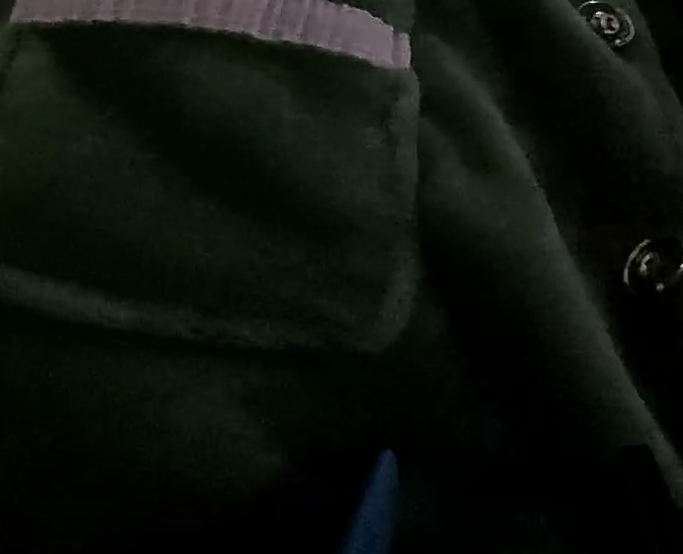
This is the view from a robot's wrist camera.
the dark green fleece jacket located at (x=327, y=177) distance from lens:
140 mm
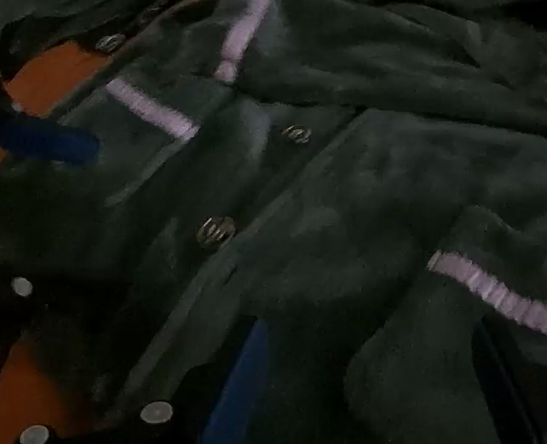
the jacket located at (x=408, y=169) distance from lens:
278 mm
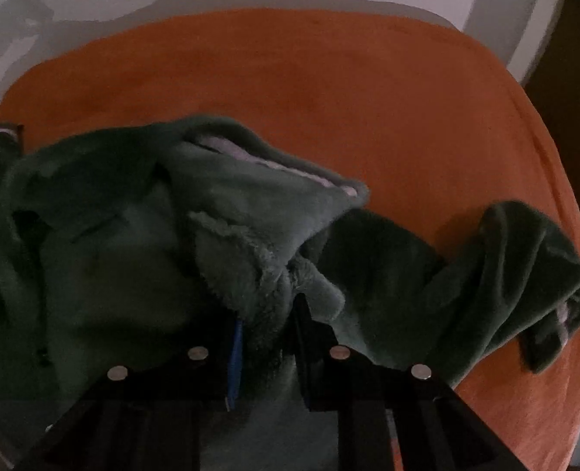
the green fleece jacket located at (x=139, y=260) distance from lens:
208 mm
